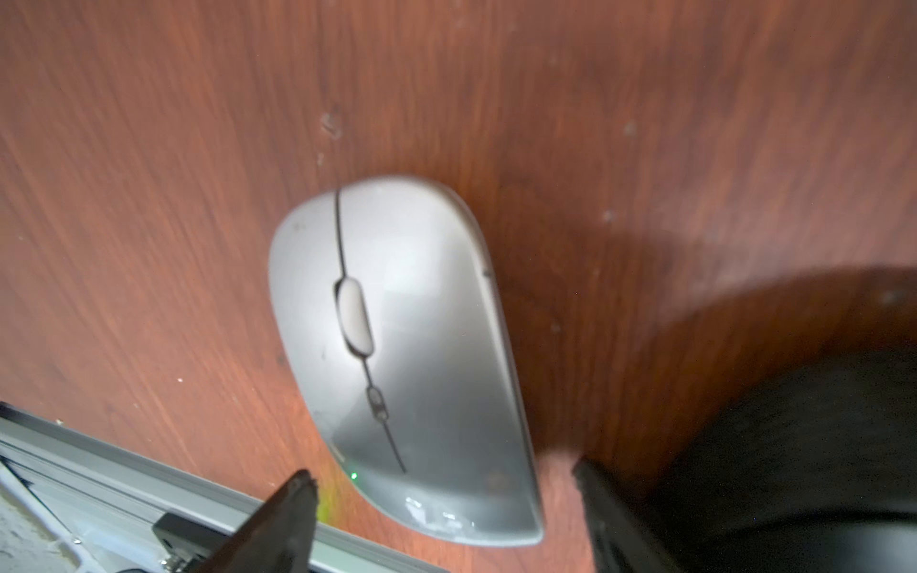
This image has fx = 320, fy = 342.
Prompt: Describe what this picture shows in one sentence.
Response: A silver computer mouse lies on a reddish-brown wood-grain surface, with dark gripper tips at the bottom edge and a metal rail at the lower left.

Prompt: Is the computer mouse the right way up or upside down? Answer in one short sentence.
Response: The mouse is the right way up, with its scroll wheel showing.

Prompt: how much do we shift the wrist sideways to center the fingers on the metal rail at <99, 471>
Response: Left 24.4 cm

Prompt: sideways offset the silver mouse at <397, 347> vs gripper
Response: Left 1.2 cm

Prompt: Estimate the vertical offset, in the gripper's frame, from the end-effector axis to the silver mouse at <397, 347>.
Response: Up 4.6 cm

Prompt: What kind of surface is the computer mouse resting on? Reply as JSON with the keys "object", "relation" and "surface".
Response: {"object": "computer mouse", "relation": "on", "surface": "reddish-brown wood-grain surface"}

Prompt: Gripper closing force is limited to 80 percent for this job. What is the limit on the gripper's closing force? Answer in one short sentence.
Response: The closing force is limited to 80 percent.

